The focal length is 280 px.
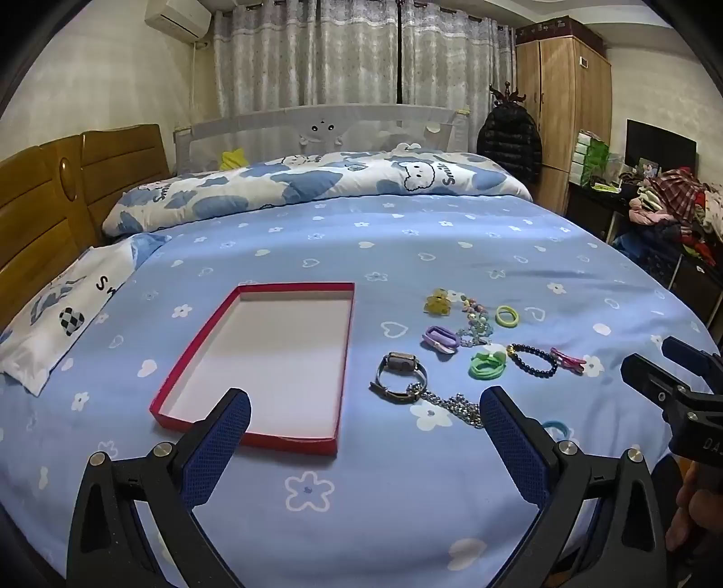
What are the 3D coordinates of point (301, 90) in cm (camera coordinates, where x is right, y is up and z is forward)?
(-52.0, 176.3, 168.4)

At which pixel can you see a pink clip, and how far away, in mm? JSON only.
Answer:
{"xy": [567, 361], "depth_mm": 299}

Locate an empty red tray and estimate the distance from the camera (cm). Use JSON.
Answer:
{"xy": [199, 344], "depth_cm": 33.5}

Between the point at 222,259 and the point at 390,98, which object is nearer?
the point at 222,259

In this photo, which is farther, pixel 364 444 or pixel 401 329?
pixel 401 329

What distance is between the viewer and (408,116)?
140.0 cm

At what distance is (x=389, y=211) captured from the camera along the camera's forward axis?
0.875 metres

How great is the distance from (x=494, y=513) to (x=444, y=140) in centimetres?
190.4

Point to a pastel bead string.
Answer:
[475, 319]

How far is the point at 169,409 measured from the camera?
0.810ft

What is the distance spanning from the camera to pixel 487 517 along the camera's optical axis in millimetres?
163

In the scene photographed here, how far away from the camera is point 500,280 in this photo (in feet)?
1.661

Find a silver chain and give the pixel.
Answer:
(452, 405)

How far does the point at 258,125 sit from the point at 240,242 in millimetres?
1149

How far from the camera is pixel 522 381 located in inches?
11.57

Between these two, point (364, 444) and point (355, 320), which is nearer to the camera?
point (364, 444)

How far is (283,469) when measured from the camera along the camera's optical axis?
21.0 cm

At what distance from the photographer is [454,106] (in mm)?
1881

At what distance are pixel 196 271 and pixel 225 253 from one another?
0.096 m

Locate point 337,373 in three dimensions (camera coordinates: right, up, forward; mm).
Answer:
(-33, -74, 319)

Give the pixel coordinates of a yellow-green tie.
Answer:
(507, 315)

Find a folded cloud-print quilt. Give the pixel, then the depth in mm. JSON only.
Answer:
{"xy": [316, 181], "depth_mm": 985}

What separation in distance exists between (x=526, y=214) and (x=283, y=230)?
2.964 ft
